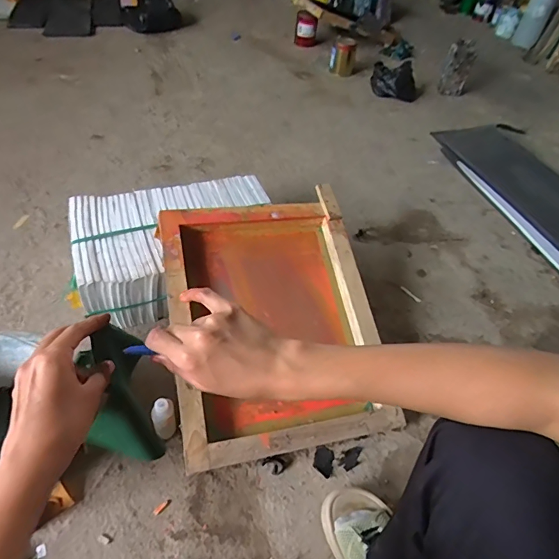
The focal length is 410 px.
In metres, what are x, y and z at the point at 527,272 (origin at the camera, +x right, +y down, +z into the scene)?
(0.644, -0.019, 1.077)

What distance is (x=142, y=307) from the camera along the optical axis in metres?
0.811

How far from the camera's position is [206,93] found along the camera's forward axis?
5.162 feet

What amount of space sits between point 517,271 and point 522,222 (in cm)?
16.5

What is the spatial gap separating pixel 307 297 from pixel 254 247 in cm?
14.6

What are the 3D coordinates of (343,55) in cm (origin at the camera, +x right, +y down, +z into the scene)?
(27.7, -96.6, 178.6)

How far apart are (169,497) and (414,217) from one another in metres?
0.916

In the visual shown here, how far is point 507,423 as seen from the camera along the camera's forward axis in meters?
0.298

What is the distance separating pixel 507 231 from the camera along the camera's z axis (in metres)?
1.167

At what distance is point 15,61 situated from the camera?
65.48 inches

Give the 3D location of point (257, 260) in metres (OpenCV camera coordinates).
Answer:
(-0.043, -0.037, 0.804)

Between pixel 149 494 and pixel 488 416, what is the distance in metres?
0.539

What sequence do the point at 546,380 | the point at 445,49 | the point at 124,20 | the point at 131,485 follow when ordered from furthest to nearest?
the point at 124,20 > the point at 445,49 > the point at 131,485 > the point at 546,380

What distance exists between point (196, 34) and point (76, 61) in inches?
24.91

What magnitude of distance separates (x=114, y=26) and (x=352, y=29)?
1.140 metres

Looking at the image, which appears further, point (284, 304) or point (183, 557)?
point (284, 304)

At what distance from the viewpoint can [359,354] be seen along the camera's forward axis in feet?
1.066

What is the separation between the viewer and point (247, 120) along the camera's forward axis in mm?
1478

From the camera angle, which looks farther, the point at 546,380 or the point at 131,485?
the point at 131,485

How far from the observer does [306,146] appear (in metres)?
1.382

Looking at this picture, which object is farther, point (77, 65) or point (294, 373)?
point (77, 65)

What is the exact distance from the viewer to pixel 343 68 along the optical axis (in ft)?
5.965

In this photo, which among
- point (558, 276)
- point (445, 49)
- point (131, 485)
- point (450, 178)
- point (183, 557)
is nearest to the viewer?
point (183, 557)
